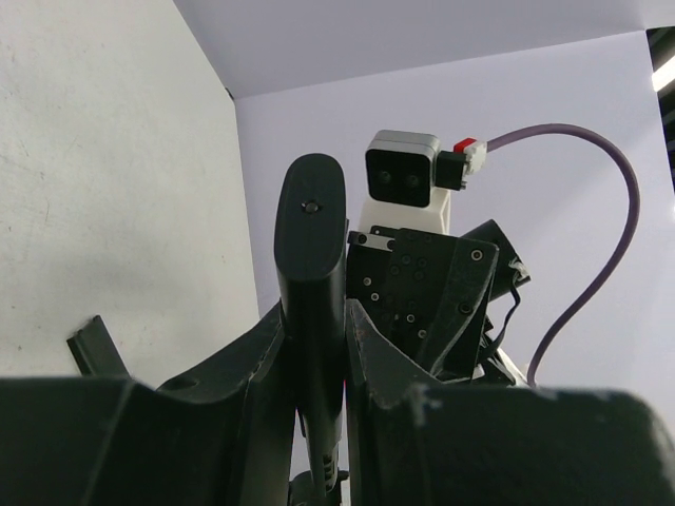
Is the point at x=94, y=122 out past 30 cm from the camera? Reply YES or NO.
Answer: YES.
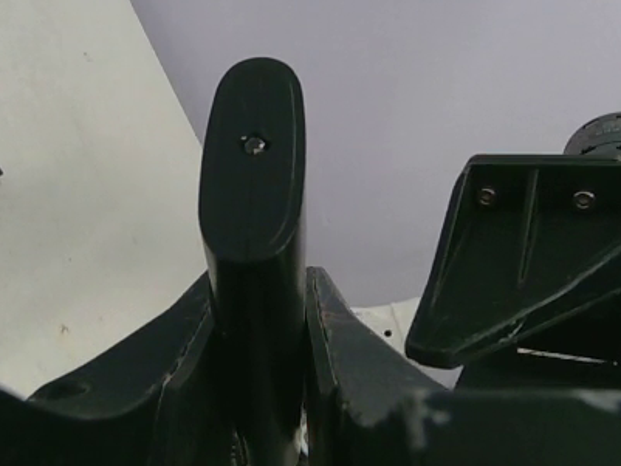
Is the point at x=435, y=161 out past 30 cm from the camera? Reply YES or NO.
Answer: YES.
